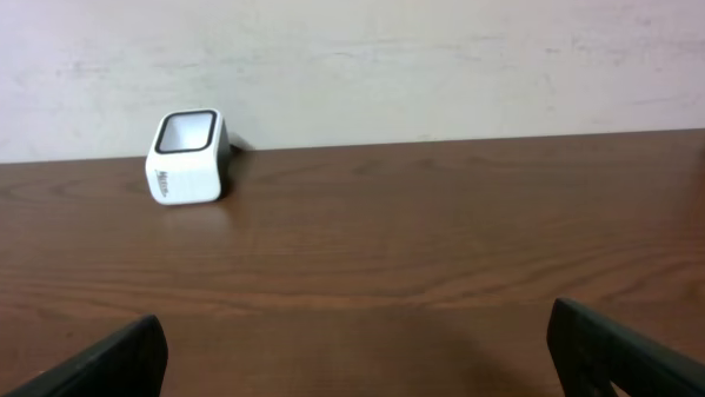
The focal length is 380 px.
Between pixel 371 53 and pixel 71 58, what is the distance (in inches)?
17.12

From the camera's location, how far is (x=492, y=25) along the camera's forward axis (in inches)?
20.47

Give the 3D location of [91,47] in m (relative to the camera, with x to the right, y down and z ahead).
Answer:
(-0.373, -0.215, 0.536)

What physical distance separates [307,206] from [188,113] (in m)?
0.215

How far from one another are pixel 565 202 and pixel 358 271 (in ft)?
0.859

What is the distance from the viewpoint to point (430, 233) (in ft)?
1.311

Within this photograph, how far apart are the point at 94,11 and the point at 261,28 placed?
228 millimetres

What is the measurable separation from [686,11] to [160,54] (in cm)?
71.8

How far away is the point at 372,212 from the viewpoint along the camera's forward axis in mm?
442

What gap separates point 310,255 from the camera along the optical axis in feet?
1.249

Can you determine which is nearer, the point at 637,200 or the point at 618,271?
the point at 618,271

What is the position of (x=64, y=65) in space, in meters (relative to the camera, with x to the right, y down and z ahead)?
(-0.423, -0.195, 0.549)

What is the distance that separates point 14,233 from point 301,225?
0.347 m

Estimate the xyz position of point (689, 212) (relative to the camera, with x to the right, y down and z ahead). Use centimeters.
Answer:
(36.0, 1.5, 41.1)

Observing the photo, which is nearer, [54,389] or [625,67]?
[54,389]

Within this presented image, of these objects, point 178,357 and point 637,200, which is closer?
point 178,357

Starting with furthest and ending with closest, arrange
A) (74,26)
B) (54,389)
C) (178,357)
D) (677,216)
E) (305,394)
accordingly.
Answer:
1. (74,26)
2. (677,216)
3. (178,357)
4. (305,394)
5. (54,389)

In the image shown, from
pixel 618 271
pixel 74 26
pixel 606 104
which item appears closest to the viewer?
pixel 618 271

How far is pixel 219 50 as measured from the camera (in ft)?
1.766

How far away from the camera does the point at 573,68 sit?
547mm

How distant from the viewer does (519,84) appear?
559mm

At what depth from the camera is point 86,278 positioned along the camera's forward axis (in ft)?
1.205

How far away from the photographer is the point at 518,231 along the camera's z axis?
0.396 m
